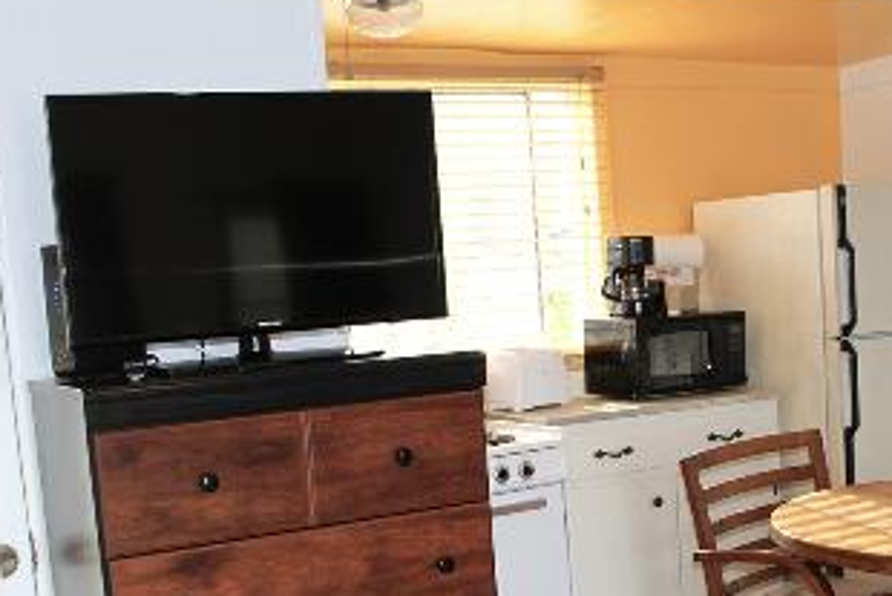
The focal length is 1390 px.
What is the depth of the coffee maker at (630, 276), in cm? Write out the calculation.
Edges: (634, 235), (634, 317)
Actual span ≈ 28.5 cm
Apparent span = 317 - 235 = 82 px
Distance from the camera = focal length * actual span / apparent span = 1390 * 28.5 / 82 = 483.1 cm
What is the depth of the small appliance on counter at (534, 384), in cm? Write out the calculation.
Edges: (487, 382), (573, 382)
Actual span ≈ 28.7 cm
Apparent span = 573 - 487 = 86 px
Distance from the camera = focal length * actual span / apparent span = 1390 * 28.7 / 86 = 463.9 cm
